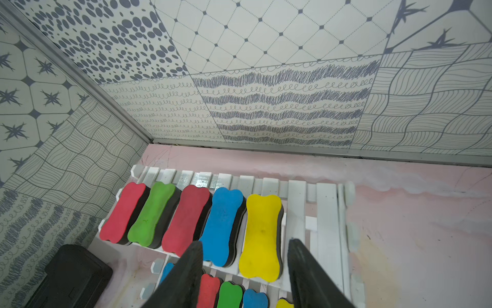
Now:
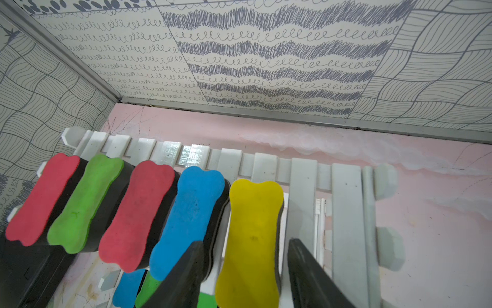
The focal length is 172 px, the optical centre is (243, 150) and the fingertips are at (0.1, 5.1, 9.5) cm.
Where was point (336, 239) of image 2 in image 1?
[319, 234]
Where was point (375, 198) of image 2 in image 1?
[345, 205]
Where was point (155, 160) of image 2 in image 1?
[195, 184]
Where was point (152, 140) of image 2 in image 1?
[191, 172]
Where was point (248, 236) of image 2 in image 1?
[259, 230]
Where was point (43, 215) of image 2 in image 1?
[124, 222]
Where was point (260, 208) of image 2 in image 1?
[266, 211]
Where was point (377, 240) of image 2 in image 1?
[347, 233]
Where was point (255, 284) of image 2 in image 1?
[264, 259]
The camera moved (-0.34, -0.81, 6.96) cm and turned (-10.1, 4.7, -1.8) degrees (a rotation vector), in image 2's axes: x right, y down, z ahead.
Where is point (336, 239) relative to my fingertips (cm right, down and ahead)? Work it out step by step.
Same point in image 1: (319, 234)
Lens distortion: small
Without the rotation = (319, 234) rotated by (10.1, -4.7, 1.8) degrees = (296, 199)
Parallax in x = 296 - 336 = -40 px
Pixels from centre = 296 - 243 = 53 px
Depth = (focal length · move right - pixels from centre · move ahead) / parallax = (172 · (-0.34) - 53 · 6.96) / (-40) = (-58.48 - 368.88) / (-40) = -427.36 / (-40) = 10.7 cm
Right of the camera ≈ 5.8 cm
Down from the camera ≈ 5.1 cm
From the fingertips = (right, down, depth) - fingertips = (5.8, 5.1, 10.7) - (0.1, 5.1, 9.5) = (5.7, 0.0, 1.2) cm
If I closed now, would that point be between the fingertips? no
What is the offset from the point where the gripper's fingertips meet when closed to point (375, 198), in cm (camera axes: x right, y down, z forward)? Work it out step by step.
Same point in image 1: (345, 205)
Lens distortion: small
Without the rotation = (345, 205) rotated by (10.1, -4.7, 1.8) degrees = (322, 174)
Parallax in x = 322 - 375 = -53 px
Pixels from centre = 322 - 243 = 79 px
Depth = (focal length · move right - pixels from centre · move ahead) / parallax = (172 · (-0.34) - 79 · 6.96) / (-53) = (-58.48 - 549.84) / (-53) = -608.32 / (-53) = 11.5 cm
Right of the camera ≈ 8.8 cm
Down from the camera ≈ 3.0 cm
From the fingertips = (right, down, depth) - fingertips = (8.8, 3.0, 11.5) - (0.1, 5.1, 9.5) = (8.7, -2.1, 2.0) cm
If I closed now, would that point be between the fingertips? no
